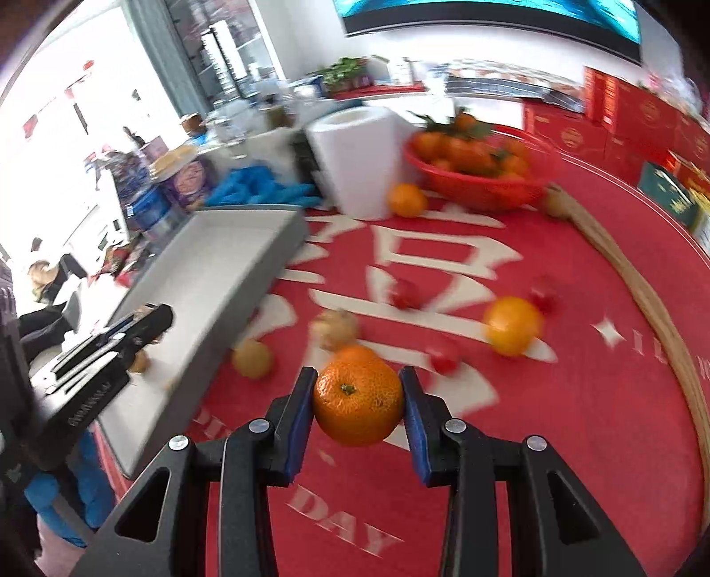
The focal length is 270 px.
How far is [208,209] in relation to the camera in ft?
1.02

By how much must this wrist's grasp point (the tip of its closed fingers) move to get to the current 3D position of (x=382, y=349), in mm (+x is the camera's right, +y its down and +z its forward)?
(15, -7, 46)

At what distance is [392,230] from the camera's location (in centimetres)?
24.4

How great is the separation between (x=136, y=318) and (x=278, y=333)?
0.378ft

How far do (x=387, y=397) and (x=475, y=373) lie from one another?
83 millimetres

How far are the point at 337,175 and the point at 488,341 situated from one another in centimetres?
19.0

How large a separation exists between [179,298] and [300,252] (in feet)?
0.50

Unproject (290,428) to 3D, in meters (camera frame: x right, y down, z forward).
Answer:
(-0.021, 0.038, 0.076)

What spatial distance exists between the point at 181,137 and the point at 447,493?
266.5 centimetres

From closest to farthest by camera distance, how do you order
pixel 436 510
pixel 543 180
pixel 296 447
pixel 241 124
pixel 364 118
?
pixel 296 447, pixel 436 510, pixel 543 180, pixel 364 118, pixel 241 124

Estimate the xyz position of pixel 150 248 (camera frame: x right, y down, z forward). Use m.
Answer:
(-0.338, -0.090, 0.346)

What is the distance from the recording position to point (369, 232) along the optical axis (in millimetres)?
249

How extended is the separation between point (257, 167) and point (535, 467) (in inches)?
14.18

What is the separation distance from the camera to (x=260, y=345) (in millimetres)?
178

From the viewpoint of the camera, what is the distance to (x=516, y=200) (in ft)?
0.65

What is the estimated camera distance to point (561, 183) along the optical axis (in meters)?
0.24

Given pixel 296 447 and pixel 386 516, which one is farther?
pixel 386 516

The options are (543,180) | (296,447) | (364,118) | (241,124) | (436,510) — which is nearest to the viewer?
(296,447)

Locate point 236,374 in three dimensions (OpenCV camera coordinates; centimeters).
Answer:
(-9.2, 5.4, 19.0)

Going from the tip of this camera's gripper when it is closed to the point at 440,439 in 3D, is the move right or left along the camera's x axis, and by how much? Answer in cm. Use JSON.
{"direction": "right", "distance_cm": 2.3}

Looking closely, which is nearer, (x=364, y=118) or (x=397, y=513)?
(x=397, y=513)

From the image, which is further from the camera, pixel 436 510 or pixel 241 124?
pixel 241 124

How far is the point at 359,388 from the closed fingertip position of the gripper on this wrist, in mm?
36

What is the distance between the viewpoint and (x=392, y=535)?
0.347 feet

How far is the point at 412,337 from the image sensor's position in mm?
175

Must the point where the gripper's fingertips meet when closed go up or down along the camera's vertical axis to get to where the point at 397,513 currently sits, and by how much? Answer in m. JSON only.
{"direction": "down", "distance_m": 0.074}

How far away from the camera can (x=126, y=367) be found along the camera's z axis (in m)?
0.11
